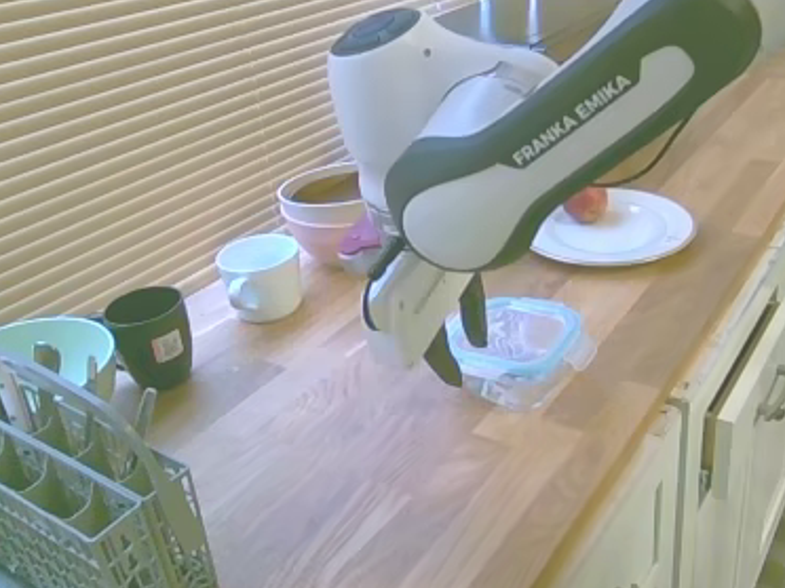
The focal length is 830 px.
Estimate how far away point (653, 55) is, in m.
0.421
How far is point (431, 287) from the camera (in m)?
0.679
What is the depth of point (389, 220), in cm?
63.7
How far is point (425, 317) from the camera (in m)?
0.674
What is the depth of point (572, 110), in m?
0.445
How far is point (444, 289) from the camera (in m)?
0.697
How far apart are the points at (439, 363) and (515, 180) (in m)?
0.318
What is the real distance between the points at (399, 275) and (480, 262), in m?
0.144
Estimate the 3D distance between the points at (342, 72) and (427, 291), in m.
0.196
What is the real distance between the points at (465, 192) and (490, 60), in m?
0.128
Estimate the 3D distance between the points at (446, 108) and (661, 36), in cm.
17.6
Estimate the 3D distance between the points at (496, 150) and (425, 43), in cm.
13.2
